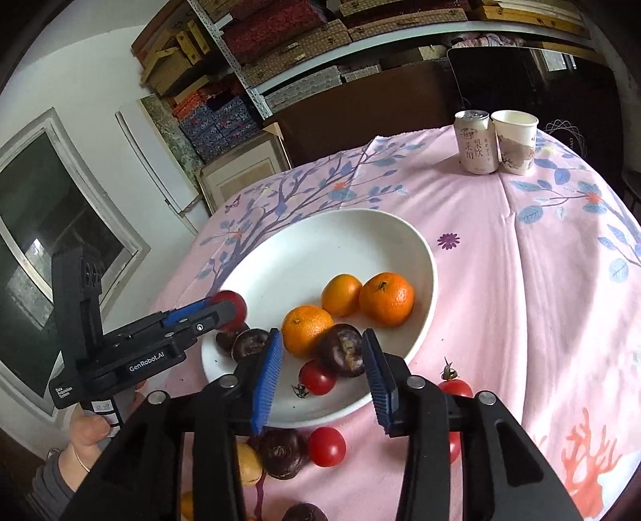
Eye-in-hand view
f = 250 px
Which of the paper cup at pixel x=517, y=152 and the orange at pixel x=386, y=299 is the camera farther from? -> The paper cup
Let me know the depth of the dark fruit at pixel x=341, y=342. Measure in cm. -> 17 centimetres
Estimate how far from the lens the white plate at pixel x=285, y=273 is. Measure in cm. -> 32 centimetres
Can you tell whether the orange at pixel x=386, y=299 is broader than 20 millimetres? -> Yes
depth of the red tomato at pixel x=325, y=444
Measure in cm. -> 14 centimetres
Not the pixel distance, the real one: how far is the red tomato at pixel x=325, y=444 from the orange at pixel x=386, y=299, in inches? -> 5 inches
